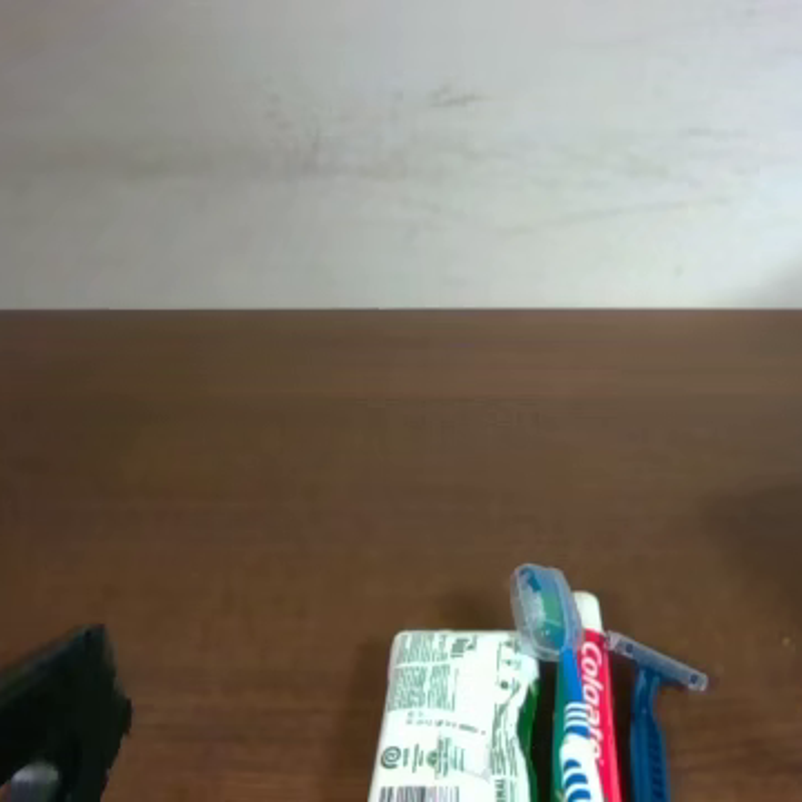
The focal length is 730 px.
How far are the fingers' ends from the toothpaste tube at (595, 642) (inches)? No need to be exact. Spell it out.
eight inches

